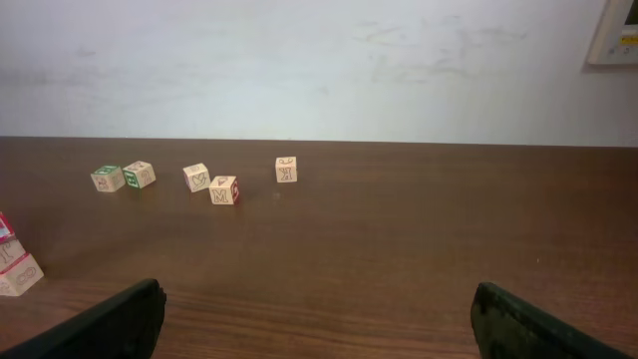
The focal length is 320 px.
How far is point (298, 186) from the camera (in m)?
0.484
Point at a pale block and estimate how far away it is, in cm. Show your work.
Pixel: (195, 173)
Opposite edges: (193, 165), (201, 189)
Size in pixels = √((201 - 193)² + (189 - 165)²) = 25 px
True size ≈ 3.9 cm
Depth = focal length · true size / size in pixels = 320 · 3.9 / 25 = 49.9 cm
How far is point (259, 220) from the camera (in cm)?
41.5
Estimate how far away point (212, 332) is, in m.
0.276
